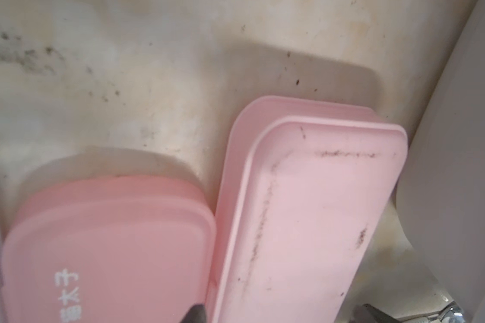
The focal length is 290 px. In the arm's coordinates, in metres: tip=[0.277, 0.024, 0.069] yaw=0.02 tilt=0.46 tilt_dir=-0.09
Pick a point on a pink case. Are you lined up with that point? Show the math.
Pink case: at (108, 248)
Spot straight below the gripper: (229, 233)
Offset right in the picture ~ -0.045 m
Offset up in the picture ~ 0.005 m (measured parallel to the ground, though from here the point appears below the landing spot)
Picture right, in the arm's axes = (cos(yaw), sin(yaw)) = (cos(0.02), sin(0.02)) = (1.000, 0.020)
Picture up, in the arm's axes = (-sin(yaw), cos(yaw)) = (-0.020, 1.000)
Move = offset right * picture right + offset up * picture up = -0.045 * (1.000, 0.020) + 0.005 * (-0.020, 1.000) = (-0.045, 0.004) m
Goal = tip + move = (0.277, 0.024) + (-0.045, 0.004) = (0.232, 0.028) m
Distance to move = sqrt((-0.045)**2 + 0.004**2) = 0.045 m
Lined up (within 0.02 m)? 0.045 >= 0.02, so no
